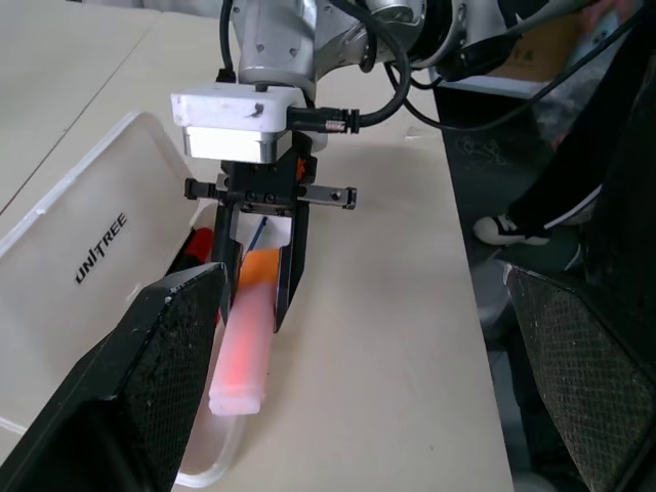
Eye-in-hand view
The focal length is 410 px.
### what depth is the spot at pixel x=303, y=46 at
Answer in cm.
21.8 centimeters.

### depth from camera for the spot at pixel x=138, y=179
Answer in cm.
26.8 centimeters.

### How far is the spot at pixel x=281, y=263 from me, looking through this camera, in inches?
9.3 inches.

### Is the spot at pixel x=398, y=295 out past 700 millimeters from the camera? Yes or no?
No.

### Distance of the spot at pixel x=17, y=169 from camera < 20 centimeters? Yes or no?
No.

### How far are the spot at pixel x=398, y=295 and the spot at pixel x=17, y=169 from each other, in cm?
35.3 centimeters.

